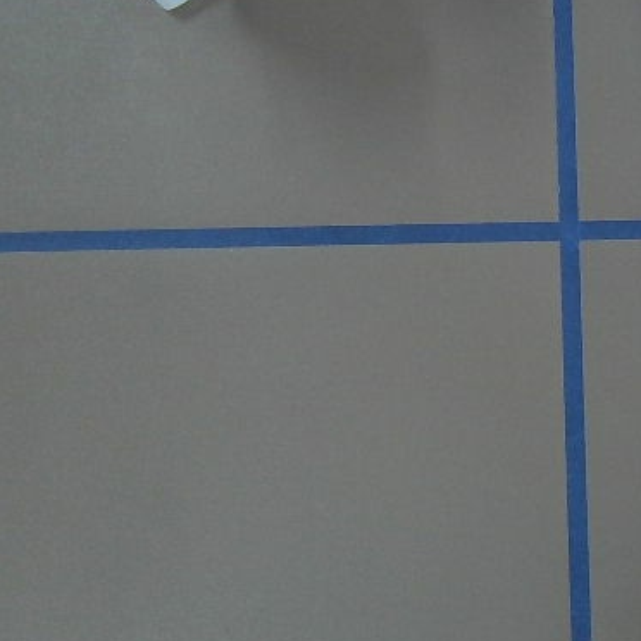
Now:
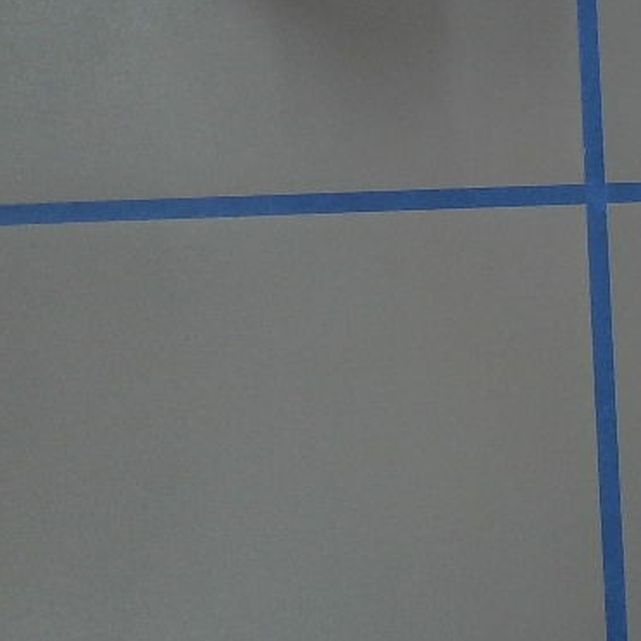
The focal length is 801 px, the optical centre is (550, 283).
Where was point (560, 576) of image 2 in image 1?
[529, 599]
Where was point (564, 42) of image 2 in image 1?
[541, 87]
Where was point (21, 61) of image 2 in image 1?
[26, 97]
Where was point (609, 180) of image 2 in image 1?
[581, 218]
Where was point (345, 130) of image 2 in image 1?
[332, 167]
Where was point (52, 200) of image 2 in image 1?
[51, 230]
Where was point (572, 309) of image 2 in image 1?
[545, 341]
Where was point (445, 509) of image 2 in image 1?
[419, 532]
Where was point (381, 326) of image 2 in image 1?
[362, 355]
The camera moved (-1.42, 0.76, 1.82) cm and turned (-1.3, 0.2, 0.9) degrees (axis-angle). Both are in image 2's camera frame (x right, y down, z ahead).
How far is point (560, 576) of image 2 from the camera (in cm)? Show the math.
Same point in image 1: (529, 599)
Lens distortion: small
Without the rotation = (529, 599) rotated by (1.3, -0.2, -0.9) degrees = (531, 579)
Disparity in x = 531 - 560 = -29 px
Pixels from centre = 531 - 550 = -19 px
Depth = (focal length * move right - pixels from centre * move ahead) / disparity = (801 * (-1.42) - (-19) * 1.82) / (-29) = (-1137.42 - (-34.58)) / (-29) = -1102.84 / (-29) = 38.0 cm
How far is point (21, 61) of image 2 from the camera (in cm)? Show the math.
Same point in image 1: (26, 97)
Lens distortion: small
Without the rotation = (26, 97) rotated by (1.3, -0.2, -0.9) degrees = (16, 86)
Disparity in y = 86 - 61 = 25 px
Pixels from centre = 86 - 283 = -197 px
Depth = (focal length * move down - pixels from centre * move ahead) / disparity = (801 * 0.76 - (-197) * 1.82) / 25 = (608.76 - (-358.54)) / 25 = 967.3 / 25 = 38.7 cm
